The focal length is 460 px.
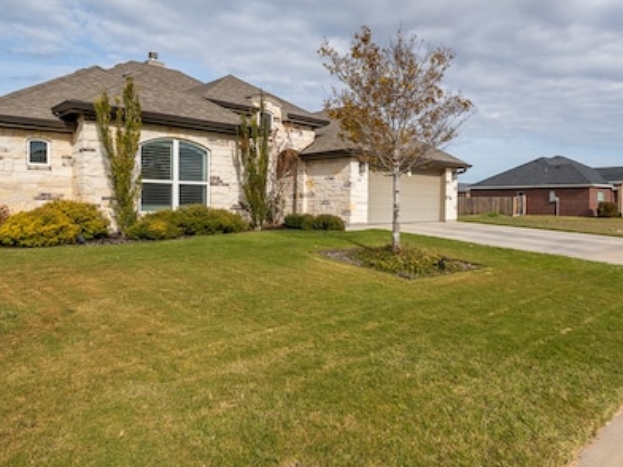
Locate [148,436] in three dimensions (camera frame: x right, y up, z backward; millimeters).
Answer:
(-1035, -1289, -3091)

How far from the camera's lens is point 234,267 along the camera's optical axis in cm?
856

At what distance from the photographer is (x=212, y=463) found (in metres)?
2.80

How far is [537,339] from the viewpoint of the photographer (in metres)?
5.00

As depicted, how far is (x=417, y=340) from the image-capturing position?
16.1 feet

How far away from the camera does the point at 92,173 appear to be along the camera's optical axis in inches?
519

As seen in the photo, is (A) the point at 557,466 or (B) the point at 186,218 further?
(B) the point at 186,218

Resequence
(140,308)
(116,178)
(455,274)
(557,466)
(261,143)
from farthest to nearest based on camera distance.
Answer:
(261,143) → (116,178) → (455,274) → (140,308) → (557,466)

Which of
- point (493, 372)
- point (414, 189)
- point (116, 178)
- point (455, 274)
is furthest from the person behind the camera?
point (414, 189)

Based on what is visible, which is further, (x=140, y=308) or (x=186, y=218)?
(x=186, y=218)

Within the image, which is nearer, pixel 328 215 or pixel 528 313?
pixel 528 313

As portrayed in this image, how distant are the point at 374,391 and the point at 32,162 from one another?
13412 millimetres

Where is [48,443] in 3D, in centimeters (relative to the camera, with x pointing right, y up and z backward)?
(-161, -129, -301)

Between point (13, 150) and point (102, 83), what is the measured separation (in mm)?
3889

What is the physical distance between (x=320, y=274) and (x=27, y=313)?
4.36 metres

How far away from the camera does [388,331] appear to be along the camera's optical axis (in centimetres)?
523

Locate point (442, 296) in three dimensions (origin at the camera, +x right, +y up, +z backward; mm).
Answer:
(1977, -930, -6879)

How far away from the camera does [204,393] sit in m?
3.69

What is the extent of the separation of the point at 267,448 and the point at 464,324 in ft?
10.9

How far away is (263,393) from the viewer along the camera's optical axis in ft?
12.1

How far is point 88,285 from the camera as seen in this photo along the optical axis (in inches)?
282

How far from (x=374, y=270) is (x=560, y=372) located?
4.75 meters

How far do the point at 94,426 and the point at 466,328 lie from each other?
12.8 feet
